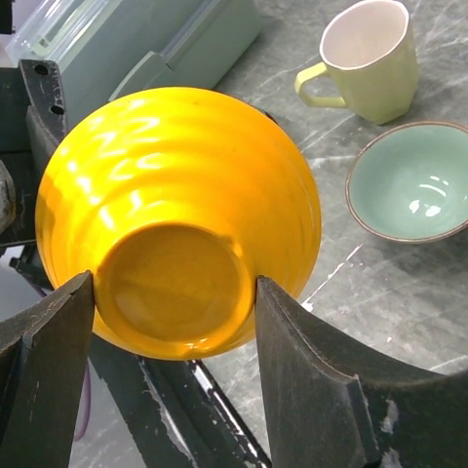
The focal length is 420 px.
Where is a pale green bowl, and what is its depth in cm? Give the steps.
Location: (422, 173)
Endpoints: (422, 122), (422, 242)
Apparent span = 242 − 122 = 120 px
Actual span ≈ 11.3 cm
Depth = focal length × actual span ÷ apparent span = 420 × 11.3 ÷ 120 = 39.5 cm
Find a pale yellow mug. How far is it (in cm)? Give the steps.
Location: (365, 48)
Endpoints: (320, 44), (418, 71)
Apparent span = √((418 − 320)² + (71 − 44)²) = 102 px
Actual span ≈ 10.0 cm
Depth = focal length × actual span ÷ apparent span = 420 × 10.0 ÷ 102 = 41.2 cm
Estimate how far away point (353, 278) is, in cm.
43.1
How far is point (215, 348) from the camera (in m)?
0.15
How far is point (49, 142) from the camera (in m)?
0.20
